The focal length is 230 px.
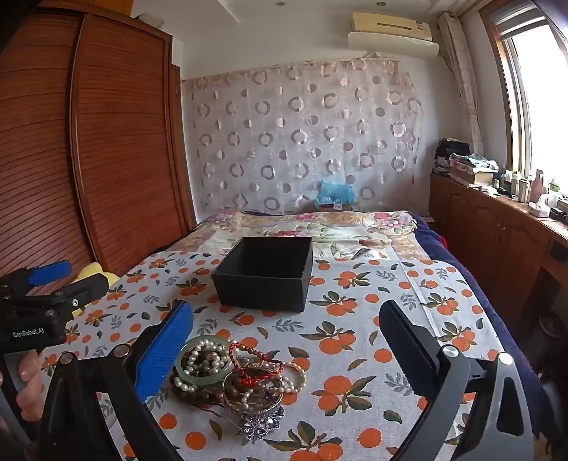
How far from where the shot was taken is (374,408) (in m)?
0.152

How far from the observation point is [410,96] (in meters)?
1.628

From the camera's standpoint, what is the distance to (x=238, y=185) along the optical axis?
226.4 centimetres

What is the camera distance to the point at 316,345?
0.785 ft

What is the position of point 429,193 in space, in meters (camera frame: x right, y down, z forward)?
(1.440, -0.384, 1.918)

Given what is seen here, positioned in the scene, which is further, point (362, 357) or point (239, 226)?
point (239, 226)

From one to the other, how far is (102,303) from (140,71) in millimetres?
1243

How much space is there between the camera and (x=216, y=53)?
5.891 ft

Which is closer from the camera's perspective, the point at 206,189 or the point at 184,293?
the point at 184,293

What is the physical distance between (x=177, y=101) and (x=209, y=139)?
57.8 cm

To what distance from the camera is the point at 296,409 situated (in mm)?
165

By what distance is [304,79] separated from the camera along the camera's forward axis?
177.9cm

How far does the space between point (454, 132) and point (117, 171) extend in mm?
2701

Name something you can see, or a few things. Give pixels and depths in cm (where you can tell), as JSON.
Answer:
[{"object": "orange-print bedcloth", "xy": [361, 359], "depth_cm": 21.0}, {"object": "open black box", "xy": [265, 276]}]

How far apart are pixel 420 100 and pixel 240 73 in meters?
1.759

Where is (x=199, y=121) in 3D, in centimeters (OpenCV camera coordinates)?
(-88.2, -114.4, 206.7)

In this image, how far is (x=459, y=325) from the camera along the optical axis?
0.218 metres

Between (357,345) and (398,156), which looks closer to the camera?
(357,345)
